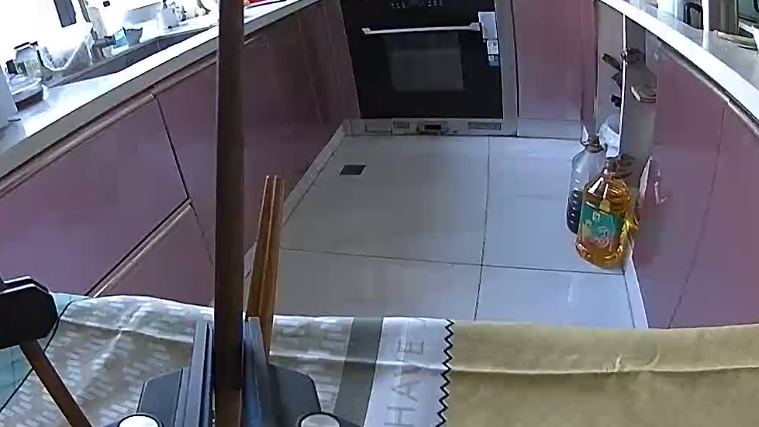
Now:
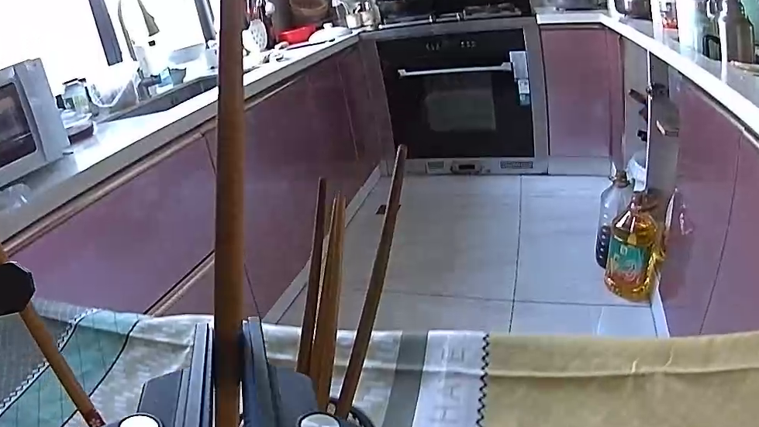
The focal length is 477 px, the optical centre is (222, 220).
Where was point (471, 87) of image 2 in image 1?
[438, 46]
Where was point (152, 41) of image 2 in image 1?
[106, 1]
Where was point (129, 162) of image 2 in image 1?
[78, 125]
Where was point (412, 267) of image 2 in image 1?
[376, 229]
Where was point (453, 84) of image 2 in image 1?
[419, 43]
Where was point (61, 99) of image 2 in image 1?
[12, 64]
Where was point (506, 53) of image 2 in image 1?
[475, 13]
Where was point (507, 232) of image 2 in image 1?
[474, 194]
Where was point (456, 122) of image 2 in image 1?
[422, 81]
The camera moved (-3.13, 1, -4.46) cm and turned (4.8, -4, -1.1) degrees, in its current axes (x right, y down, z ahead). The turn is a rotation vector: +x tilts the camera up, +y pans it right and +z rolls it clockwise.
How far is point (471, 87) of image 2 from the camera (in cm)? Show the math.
In image 1: (438, 46)
Lens distortion: too large to triangulate
Depth by eye ≈ 201.8 cm
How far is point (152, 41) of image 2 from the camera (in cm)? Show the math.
In image 1: (106, 1)
Lens distortion: too large to triangulate
Depth by eye ≈ 178.4 cm
